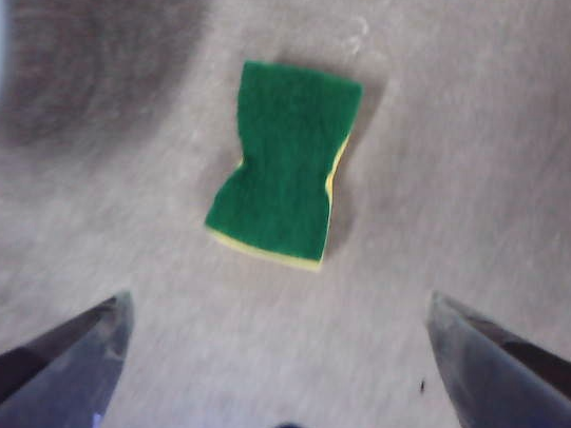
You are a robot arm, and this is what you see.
[request] How far do you reckon the point at column 283, row 265 is from the point at column 405, row 169? Report lengths in cm.
[reply] 9
[request] Along the viewing direction, how far away is the point at column 189, row 60? Report lengths in cm.
[reply] 30
[request] please estimate depth for the point at column 283, row 265
Report lengths in cm.
[reply] 28
[request] distance camera the point at column 100, row 256
Report lengths in cm.
[reply] 30
